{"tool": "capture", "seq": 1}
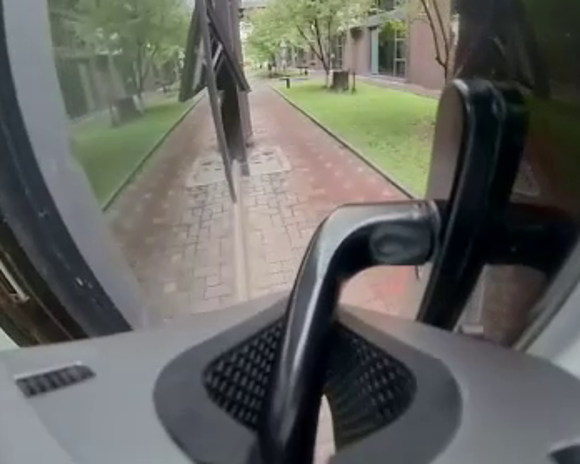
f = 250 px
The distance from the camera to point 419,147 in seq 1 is 2.85 metres.
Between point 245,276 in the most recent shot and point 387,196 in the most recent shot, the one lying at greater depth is point 387,196 in the most recent shot.
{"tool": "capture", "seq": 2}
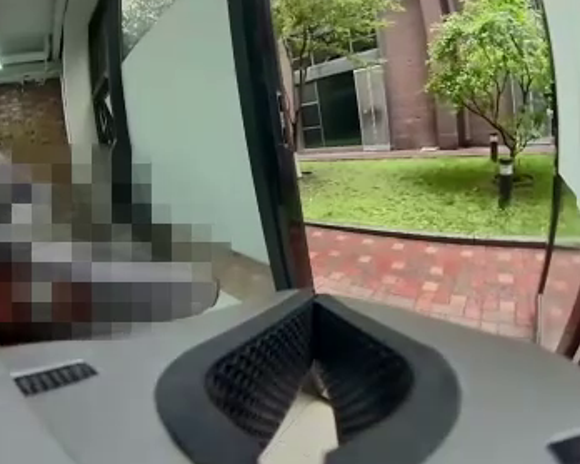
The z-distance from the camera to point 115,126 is 1.58 metres.
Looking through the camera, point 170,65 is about 0.92 metres away.
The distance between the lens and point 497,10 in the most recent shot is 1.50 metres.
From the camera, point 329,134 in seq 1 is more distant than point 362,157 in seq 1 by 0.75 metres.
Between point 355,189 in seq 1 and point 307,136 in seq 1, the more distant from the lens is point 307,136 in seq 1.
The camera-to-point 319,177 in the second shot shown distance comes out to 4.76 metres.
